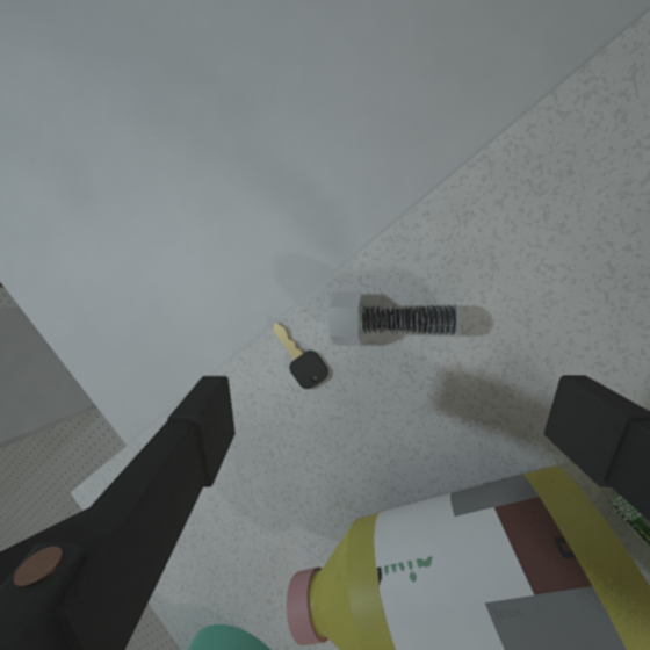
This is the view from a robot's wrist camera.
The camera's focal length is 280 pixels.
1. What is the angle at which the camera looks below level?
about 74 degrees
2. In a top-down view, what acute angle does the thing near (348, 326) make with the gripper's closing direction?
about 1 degree
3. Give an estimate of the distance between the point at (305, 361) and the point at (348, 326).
about 4.4cm
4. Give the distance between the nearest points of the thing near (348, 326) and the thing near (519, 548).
about 7.1cm
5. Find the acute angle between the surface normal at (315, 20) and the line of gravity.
about 0 degrees
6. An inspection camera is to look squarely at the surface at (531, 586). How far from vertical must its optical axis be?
about 36 degrees
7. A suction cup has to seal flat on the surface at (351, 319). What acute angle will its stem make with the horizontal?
about 90 degrees
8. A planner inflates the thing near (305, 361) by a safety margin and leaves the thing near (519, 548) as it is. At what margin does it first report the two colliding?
about 7.6cm
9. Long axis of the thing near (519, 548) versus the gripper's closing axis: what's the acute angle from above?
about 27 degrees
